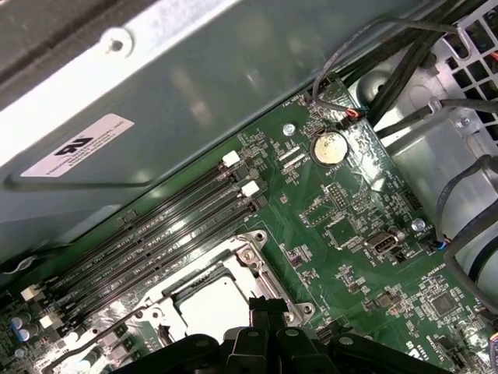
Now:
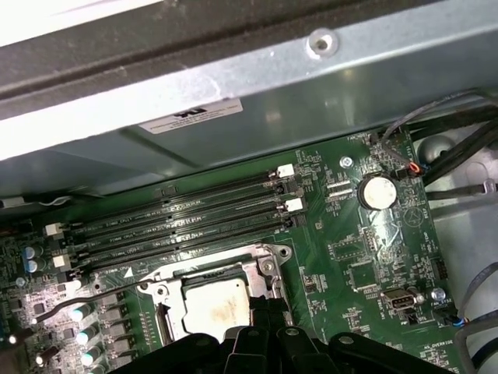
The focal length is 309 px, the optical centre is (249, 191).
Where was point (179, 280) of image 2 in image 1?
[169, 298]
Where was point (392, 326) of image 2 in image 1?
[385, 269]
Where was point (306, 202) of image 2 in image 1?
[264, 182]
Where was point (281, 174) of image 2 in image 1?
[228, 164]
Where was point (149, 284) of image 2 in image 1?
[143, 311]
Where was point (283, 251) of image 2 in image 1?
[259, 235]
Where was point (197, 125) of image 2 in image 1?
[99, 153]
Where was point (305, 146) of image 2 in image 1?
[245, 128]
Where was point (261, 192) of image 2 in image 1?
[218, 186]
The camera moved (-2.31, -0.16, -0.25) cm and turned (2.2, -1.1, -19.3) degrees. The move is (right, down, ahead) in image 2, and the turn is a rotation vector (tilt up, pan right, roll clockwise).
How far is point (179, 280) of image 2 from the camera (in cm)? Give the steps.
Match in image 1: (169, 298)
Lens distortion: small
Without the rotation = (169, 298) rotated by (-2.2, 1.1, 19.3) degrees = (141, 279)
Disparity in x = 141 - 179 = -38 px
Pixels from centre = 141 - 249 = -108 px
Depth = (focal length * move right - pixels from centre * move ahead) / disparity = (309 * (-2.31) - (-108) * (-0.25)) / (-38) = (-713.79 - 27) / (-38) = -740.79 / (-38) = 19.5 cm
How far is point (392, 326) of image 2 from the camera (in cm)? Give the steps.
Match in image 1: (385, 269)
Lens distortion: small
Without the rotation = (385, 269) rotated by (-2.2, 1.1, 19.3) degrees = (358, 325)
Disparity in x = 358 - 392 = -34 px
Pixels from centre = 358 - 249 = 109 px
Depth = (focal length * move right - pixels from centre * move ahead) / disparity = (309 * (-2.31) - 109 * (-0.25)) / (-34) = (-713.79 - (-27.25)) / (-34) = -686.54 / (-34) = 20.2 cm
